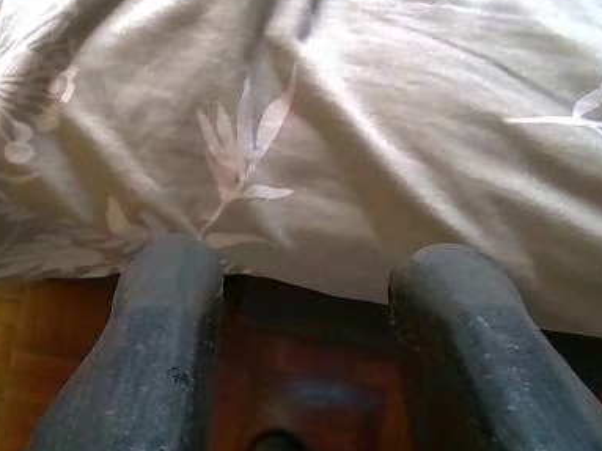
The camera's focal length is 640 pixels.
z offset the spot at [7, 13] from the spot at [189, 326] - 7.5 inches
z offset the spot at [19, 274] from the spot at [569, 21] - 2.7 inches
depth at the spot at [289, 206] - 11.3 inches
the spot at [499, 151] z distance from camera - 11.0 inches
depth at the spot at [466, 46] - 11.1 inches
